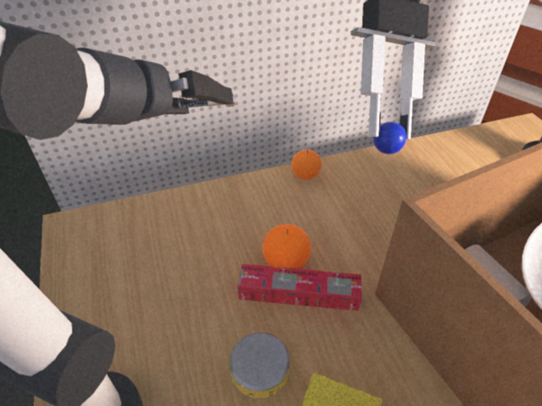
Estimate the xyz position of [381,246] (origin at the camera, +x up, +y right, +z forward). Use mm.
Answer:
(-78, 202, 803)

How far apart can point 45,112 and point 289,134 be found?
0.804 metres

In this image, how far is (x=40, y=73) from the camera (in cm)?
33.2

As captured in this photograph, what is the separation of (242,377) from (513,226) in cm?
56.1

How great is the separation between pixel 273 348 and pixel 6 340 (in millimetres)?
353

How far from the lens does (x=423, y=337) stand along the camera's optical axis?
64.0 cm

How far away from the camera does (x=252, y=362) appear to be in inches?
24.11

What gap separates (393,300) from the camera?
0.681m

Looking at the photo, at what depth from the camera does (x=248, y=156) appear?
1.121m

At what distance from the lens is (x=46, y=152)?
944mm

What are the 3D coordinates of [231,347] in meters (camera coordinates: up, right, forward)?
(-0.216, -0.059, 0.666)

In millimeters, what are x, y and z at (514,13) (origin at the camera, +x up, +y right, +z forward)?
(465, 595, 1071)

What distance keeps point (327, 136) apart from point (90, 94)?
0.826 metres

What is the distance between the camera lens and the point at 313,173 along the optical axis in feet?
2.951

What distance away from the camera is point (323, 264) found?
0.774 metres

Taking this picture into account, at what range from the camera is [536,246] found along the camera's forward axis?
0.677 m
